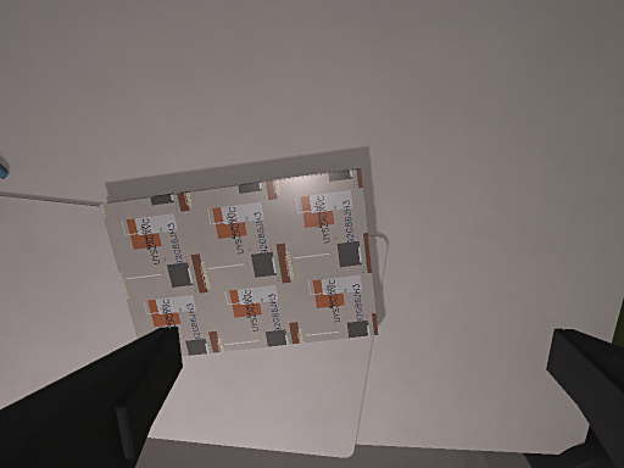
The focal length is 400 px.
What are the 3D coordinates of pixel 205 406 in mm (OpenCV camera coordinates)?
(-109, 177, 406)

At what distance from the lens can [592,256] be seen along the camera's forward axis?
0.358 meters

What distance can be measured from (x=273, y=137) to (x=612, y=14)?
28.1cm

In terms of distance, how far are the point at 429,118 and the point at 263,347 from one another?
0.259m

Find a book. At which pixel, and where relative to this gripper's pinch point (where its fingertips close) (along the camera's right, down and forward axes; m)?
(248, 262), offset (-0.071, -0.005, 0.246)

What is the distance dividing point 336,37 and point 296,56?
0.035 meters

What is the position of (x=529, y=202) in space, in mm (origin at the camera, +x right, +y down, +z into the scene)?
(190, -27, 346)

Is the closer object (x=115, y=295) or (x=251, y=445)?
(x=115, y=295)

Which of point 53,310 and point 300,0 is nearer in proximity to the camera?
point 300,0

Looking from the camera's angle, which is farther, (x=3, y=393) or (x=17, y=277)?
(x=3, y=393)

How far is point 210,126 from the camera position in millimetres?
335

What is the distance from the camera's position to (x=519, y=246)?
14.05 inches

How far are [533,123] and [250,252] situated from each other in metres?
0.263

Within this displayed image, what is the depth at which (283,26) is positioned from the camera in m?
0.314

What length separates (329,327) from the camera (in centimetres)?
36.9

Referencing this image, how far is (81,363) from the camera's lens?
396 millimetres

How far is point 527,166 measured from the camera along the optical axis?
1.109 ft

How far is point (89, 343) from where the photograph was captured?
39.0cm
